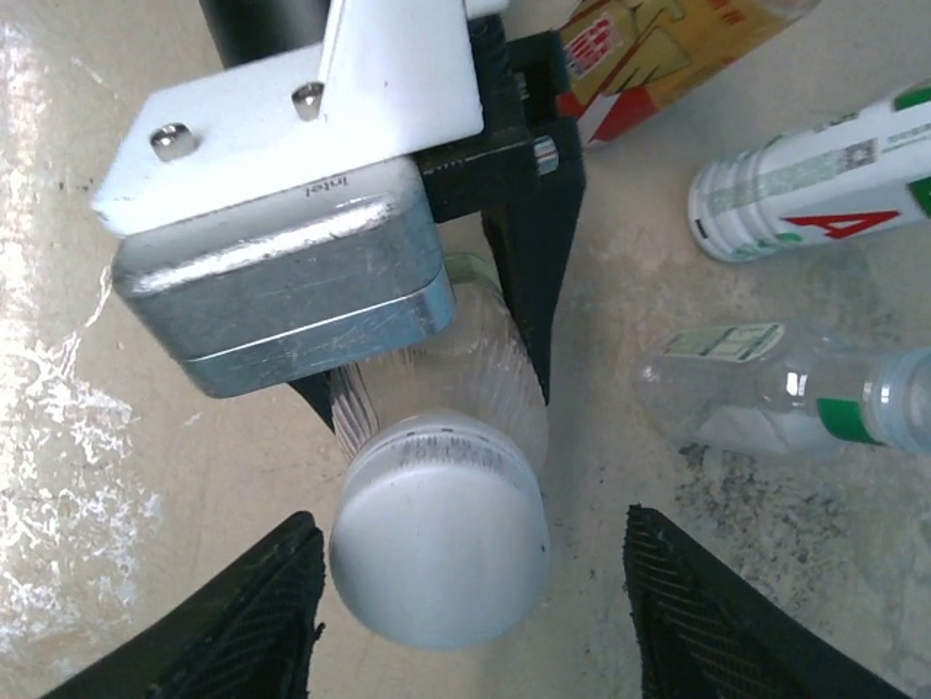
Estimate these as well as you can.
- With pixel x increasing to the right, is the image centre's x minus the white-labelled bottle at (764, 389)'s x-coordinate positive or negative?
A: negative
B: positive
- A
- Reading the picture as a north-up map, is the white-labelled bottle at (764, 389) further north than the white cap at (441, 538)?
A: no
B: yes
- B
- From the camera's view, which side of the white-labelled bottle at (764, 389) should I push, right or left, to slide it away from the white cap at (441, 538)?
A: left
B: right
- A
